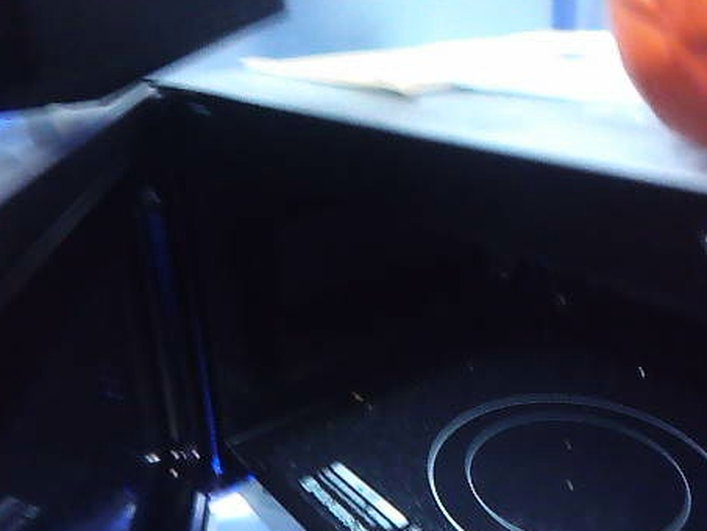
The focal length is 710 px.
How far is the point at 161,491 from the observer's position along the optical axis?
0.42 metres

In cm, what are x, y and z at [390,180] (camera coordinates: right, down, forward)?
(1.2, -2.6, 22.0)

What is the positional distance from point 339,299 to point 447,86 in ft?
0.72

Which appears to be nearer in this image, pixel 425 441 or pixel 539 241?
pixel 539 241

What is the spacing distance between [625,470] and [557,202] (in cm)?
27.8

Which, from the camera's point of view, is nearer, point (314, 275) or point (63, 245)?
point (63, 245)

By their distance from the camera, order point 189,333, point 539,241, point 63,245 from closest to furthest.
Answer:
1. point 539,241
2. point 63,245
3. point 189,333

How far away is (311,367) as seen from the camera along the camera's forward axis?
0.46 m

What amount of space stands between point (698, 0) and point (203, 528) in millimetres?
361

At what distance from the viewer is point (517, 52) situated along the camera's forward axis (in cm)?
36.5

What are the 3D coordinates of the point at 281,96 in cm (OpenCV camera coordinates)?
(-2.7, -6.4, 27.2)

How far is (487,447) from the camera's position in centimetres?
41.9

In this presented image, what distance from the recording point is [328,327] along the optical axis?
0.46 metres

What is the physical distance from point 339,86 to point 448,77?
4.4cm

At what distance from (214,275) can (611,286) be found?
272 mm

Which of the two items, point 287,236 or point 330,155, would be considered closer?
point 330,155

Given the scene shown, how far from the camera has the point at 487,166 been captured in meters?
0.18

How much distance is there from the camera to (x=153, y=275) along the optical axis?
14.98 inches

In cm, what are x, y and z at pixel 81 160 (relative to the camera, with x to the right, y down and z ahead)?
(-10.1, -3.9, 26.9)

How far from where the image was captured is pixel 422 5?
0.66 meters

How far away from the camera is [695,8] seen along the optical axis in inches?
4.85

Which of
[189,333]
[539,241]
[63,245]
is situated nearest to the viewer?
[539,241]
